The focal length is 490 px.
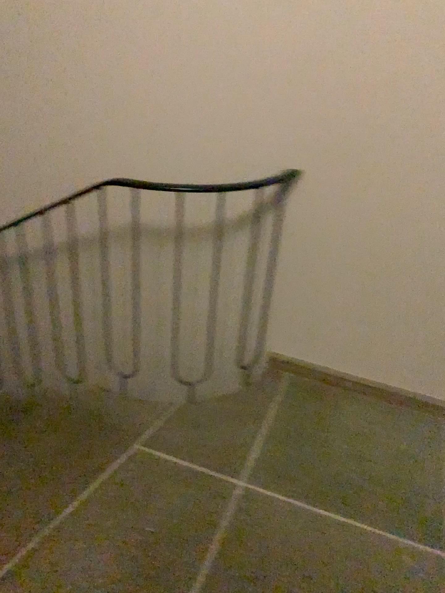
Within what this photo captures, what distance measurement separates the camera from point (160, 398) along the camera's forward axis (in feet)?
8.67

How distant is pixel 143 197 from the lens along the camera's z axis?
216 centimetres

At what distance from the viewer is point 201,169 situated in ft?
6.60

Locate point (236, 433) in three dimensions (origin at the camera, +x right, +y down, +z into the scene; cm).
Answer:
(6, 55, 190)

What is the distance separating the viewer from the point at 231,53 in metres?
1.77

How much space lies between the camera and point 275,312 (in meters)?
2.18

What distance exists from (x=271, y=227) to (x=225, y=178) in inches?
10.7

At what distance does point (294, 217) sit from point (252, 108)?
0.44 meters

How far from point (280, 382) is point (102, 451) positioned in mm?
831

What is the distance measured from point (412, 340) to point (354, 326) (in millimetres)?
233

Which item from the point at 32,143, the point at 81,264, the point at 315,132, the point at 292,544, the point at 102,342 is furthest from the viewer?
the point at 102,342

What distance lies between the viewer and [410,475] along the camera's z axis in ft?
5.84

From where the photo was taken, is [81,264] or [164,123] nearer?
[164,123]

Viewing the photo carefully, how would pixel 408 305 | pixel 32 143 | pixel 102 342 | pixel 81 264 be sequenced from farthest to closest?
1. pixel 102 342
2. pixel 81 264
3. pixel 32 143
4. pixel 408 305

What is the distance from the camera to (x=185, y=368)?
2504 millimetres

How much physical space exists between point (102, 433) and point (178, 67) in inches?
55.4

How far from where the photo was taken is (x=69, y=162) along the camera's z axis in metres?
2.22

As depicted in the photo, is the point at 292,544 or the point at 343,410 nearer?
the point at 292,544

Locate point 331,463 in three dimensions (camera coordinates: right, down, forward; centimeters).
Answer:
(40, 63, 180)

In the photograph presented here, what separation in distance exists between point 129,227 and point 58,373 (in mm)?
1032

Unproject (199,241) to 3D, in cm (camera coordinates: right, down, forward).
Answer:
(-10, -22, 217)

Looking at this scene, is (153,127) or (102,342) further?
(102,342)

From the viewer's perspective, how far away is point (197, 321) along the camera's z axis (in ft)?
7.72
